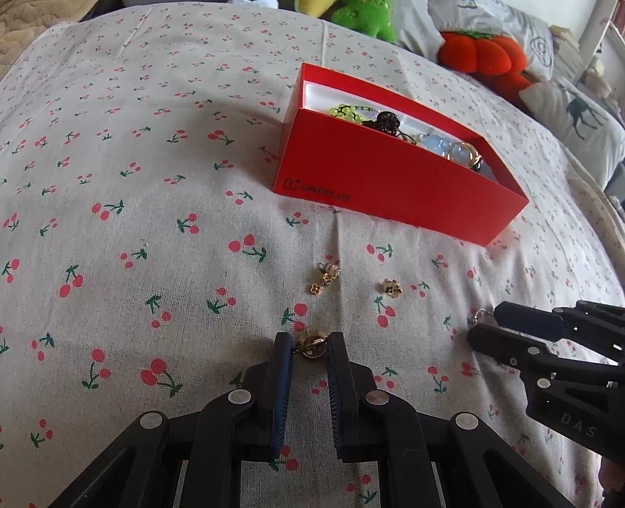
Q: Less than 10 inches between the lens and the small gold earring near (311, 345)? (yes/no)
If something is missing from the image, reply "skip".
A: yes
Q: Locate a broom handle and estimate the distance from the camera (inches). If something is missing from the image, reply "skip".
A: skip
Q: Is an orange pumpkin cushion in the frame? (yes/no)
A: yes
